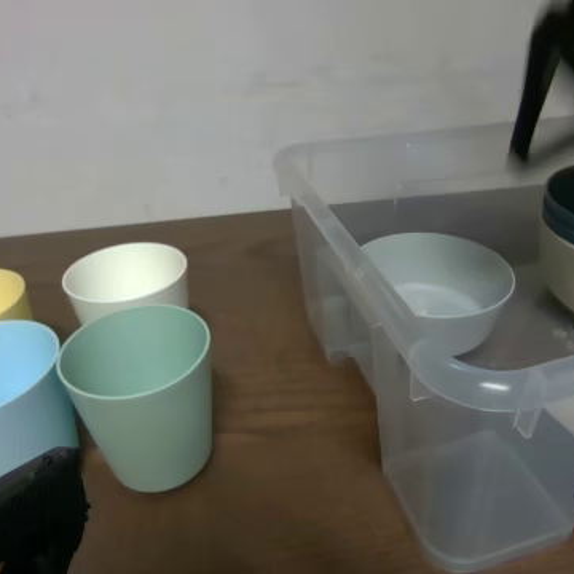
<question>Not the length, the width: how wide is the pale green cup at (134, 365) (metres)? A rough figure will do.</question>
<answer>Roughly 0.07 m.</answer>
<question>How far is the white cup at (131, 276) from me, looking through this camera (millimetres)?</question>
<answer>Looks like 365 mm.</answer>
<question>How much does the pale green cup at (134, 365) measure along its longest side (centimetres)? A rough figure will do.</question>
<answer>I'd put the pale green cup at (134, 365) at 10 cm.</answer>
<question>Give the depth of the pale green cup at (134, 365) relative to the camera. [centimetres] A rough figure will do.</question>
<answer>Roughly 31 cm.</answer>
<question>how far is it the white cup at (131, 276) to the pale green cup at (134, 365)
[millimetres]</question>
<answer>About 81 mm, straight-line.</answer>
